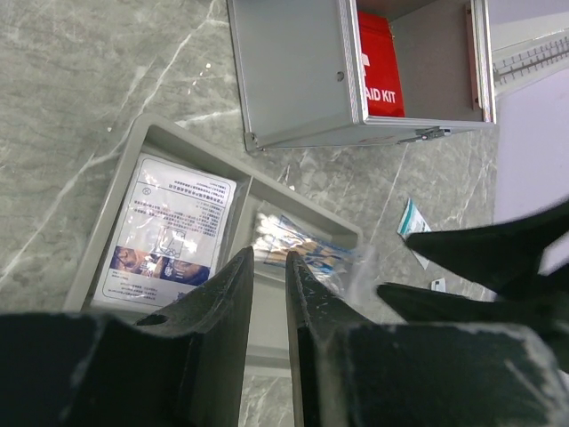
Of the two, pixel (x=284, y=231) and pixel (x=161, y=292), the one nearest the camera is pixel (x=161, y=292).
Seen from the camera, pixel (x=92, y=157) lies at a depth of 21.5 centimetres.
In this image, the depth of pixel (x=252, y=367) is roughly 28.7 centimetres.
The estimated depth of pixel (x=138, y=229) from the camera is 20.6 centimetres.
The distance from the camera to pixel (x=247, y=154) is 29.6 centimetres.
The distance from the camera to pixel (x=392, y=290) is 24.5 centimetres.
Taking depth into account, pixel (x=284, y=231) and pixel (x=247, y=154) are 7.6 centimetres apart.
